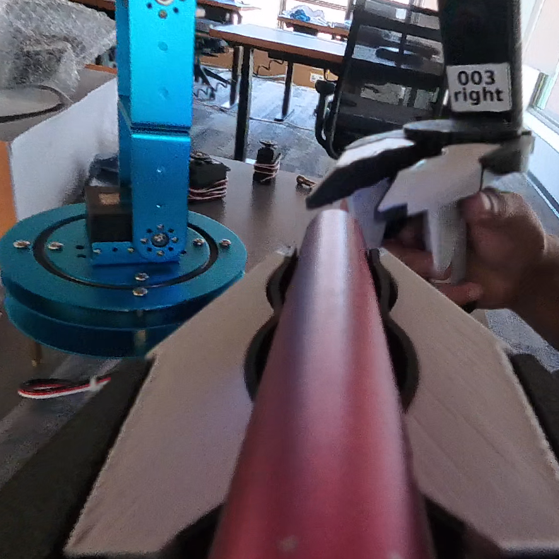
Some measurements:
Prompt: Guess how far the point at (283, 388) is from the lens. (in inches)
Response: about 2.9 in

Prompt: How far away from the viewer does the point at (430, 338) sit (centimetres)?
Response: about 9.5 cm

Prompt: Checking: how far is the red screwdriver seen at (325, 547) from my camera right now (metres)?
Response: about 0.048 m

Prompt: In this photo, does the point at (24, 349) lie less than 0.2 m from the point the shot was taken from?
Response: no

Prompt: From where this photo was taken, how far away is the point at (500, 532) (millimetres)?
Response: about 60 mm

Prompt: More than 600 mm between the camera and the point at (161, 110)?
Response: no

